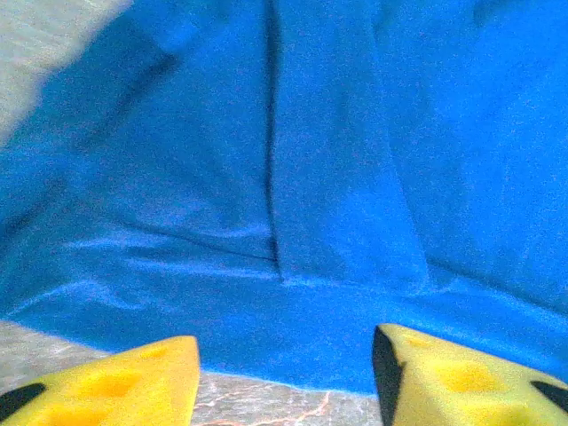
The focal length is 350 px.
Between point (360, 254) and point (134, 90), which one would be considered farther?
point (360, 254)

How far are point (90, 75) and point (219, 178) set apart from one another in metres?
0.07

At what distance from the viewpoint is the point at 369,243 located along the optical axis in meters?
0.20

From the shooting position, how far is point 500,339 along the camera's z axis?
0.29 meters

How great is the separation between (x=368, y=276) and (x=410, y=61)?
121 mm

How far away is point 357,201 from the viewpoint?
0.618 ft

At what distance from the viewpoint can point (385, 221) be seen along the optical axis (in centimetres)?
19.7

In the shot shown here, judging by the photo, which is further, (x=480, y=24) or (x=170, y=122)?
(x=480, y=24)

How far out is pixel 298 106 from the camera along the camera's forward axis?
0.533 ft

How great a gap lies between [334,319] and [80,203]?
15.4 centimetres

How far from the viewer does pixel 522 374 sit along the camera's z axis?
63mm

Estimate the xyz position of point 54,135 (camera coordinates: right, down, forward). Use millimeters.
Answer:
(-91, -32, 140)

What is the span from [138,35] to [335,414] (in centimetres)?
26.1

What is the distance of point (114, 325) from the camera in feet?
0.56

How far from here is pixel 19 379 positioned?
0.16 metres

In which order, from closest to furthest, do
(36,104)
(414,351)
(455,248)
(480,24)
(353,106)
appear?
(414,351) < (36,104) < (353,106) < (480,24) < (455,248)

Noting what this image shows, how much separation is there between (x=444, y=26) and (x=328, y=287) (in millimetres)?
158

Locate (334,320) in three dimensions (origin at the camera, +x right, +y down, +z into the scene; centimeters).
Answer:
(3.4, 6.6, 21.6)

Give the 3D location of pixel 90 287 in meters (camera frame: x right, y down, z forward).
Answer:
(-0.087, 0.034, 0.160)

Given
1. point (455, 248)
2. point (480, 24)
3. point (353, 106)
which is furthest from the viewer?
point (455, 248)

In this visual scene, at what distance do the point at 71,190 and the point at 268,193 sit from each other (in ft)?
0.29

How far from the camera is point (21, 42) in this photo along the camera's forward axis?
130mm

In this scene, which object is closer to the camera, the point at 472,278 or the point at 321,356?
the point at 321,356
